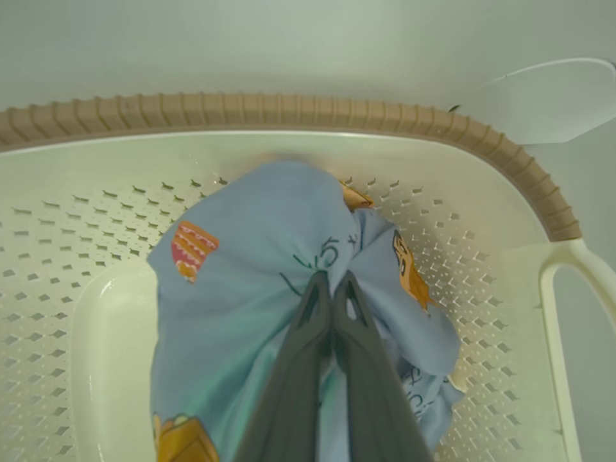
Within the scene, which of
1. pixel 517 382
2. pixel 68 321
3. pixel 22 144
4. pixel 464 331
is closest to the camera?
pixel 22 144

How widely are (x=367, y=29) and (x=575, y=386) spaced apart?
13.36 inches

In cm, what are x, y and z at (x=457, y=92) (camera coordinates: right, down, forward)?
(8.7, -8.1, 17.5)

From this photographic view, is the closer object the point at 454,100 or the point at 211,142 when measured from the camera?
the point at 211,142

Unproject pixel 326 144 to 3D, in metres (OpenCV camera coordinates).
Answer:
(0.007, -0.034, 0.123)

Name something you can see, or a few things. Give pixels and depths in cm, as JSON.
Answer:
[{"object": "cream basket", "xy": [29, 256], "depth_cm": 17.0}, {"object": "clothes", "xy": [253, 270], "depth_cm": 10.4}]

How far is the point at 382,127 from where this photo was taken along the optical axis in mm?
118

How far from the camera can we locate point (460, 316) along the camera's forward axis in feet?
0.593

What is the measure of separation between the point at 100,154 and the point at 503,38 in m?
0.170

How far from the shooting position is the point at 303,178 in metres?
0.116

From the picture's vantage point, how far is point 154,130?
0.355 ft

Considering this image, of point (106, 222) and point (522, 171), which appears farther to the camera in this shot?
point (106, 222)

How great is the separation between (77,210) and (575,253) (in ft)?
0.699

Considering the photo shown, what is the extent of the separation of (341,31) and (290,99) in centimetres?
3.5

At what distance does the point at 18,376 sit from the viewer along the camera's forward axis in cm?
19.5

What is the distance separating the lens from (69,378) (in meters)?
0.226

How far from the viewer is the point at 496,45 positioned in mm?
133

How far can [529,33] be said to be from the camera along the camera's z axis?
0.127 meters
